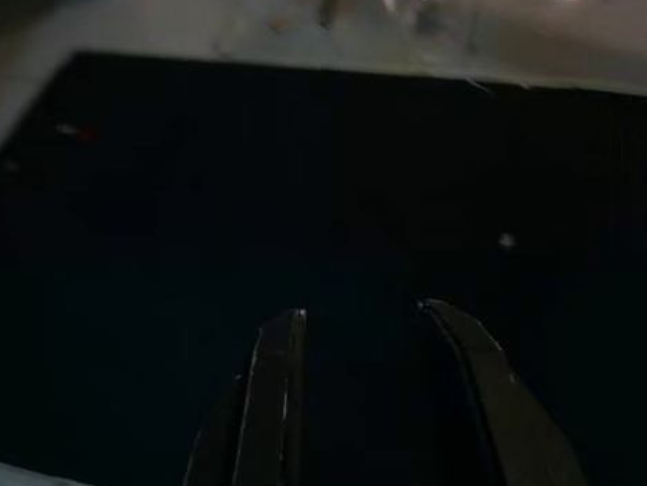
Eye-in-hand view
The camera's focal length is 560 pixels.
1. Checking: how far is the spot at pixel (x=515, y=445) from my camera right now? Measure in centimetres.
It's 7.1cm away.
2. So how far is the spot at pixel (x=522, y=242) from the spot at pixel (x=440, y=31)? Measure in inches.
Somewhere around 22.5in.
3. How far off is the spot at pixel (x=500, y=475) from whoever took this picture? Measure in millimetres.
Depth: 69mm.
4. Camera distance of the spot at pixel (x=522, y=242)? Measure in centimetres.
Around 93.4cm.
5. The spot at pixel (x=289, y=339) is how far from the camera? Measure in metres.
The spot at pixel (x=289, y=339) sits about 0.096m away.
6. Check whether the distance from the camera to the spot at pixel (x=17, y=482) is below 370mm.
Nope
